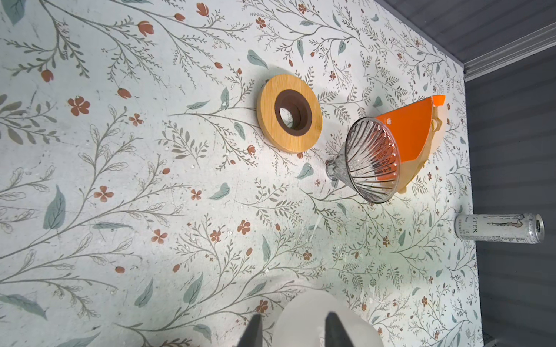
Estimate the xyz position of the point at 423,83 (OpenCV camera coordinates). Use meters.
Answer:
(0.346, -0.199, 0.579)

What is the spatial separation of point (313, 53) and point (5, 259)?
1.381ft

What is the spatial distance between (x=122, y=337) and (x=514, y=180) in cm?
87.9

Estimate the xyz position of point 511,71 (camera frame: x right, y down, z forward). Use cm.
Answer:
(65.1, -26.4, 66.7)

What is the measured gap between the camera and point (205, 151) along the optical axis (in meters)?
0.301

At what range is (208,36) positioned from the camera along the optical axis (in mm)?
323

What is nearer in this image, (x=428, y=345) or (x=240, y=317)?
(x=240, y=317)

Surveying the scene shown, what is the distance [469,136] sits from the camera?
2.419 feet

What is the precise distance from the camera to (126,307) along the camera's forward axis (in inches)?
9.53

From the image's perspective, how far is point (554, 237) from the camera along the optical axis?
54.8cm

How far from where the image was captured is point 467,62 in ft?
2.445

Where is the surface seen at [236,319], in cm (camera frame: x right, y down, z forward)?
(-4.9, 16.1, 29.1)

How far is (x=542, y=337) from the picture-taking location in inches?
21.36

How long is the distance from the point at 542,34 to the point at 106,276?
39.31 inches

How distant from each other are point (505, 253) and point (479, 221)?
0.209m

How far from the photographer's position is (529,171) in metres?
0.603

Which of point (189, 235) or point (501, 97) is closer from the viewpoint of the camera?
point (189, 235)

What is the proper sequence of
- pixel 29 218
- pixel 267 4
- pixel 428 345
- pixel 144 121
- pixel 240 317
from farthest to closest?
pixel 428 345 → pixel 267 4 → pixel 240 317 → pixel 144 121 → pixel 29 218

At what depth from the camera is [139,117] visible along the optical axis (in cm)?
27.1

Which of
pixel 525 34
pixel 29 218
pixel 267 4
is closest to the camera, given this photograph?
pixel 29 218

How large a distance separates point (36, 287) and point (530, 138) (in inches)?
37.73

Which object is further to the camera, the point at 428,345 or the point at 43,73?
the point at 428,345

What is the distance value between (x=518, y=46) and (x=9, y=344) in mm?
1062
